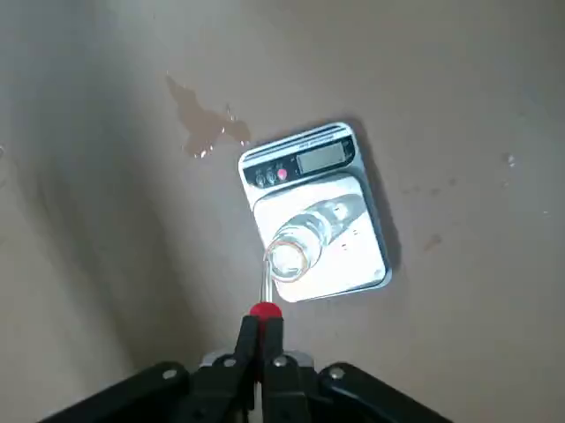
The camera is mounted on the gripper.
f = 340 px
Question: How wide does the silver-grey rectangular electronic balance measure? [centimeters] Round it. Say it as you would aloud.
Answer: fourteen centimetres

Question: Say the depth of the small grey display. [centimeters] Round it. Say it as you would aloud.
Answer: forty centimetres

Question: Work out how far the silver-grey rectangular electronic balance is from the camera's viewpoint. [centimeters] Round it. Say it as you would aloud.
Answer: forty centimetres

